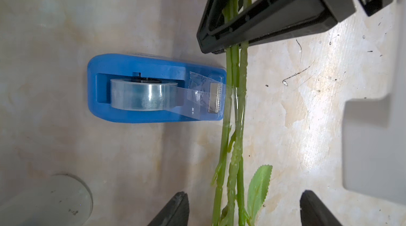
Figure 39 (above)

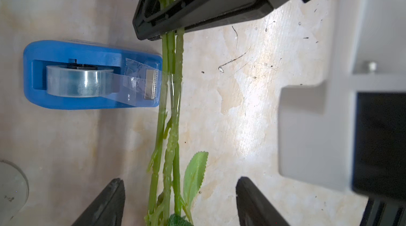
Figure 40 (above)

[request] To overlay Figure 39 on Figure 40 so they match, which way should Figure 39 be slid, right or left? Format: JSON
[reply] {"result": "left"}
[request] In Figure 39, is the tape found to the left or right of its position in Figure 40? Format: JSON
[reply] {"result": "right"}
